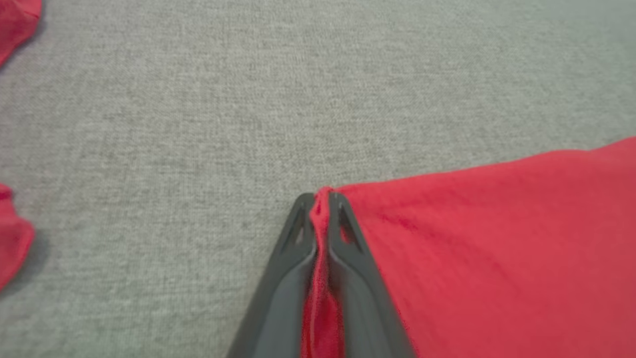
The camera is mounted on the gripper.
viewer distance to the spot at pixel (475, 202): 4.1 in
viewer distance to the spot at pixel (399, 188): 4.0 in
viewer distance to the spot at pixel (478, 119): 5.1 in
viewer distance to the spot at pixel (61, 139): 3.8 in
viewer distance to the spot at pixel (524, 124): 5.2 in
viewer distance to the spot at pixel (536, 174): 4.4 in
